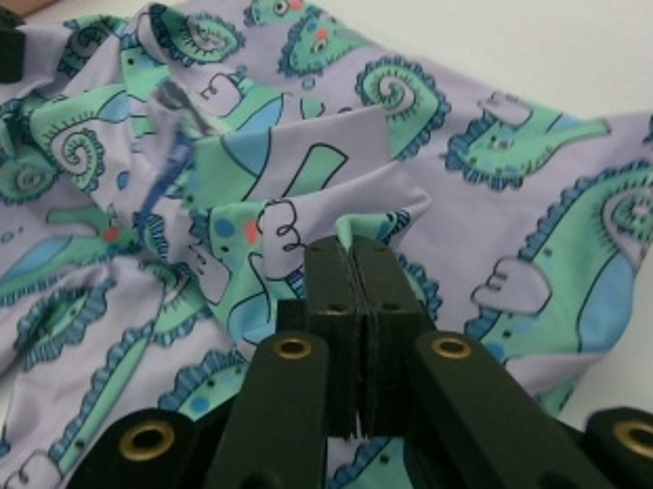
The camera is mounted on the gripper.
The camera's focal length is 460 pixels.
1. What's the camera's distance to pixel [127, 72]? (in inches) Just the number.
7.3
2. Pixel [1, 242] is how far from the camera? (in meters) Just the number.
0.212
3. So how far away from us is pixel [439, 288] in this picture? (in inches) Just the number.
6.3
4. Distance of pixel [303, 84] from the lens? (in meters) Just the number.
0.230
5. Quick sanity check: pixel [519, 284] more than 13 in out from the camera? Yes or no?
No.
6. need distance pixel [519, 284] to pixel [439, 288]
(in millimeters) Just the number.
26
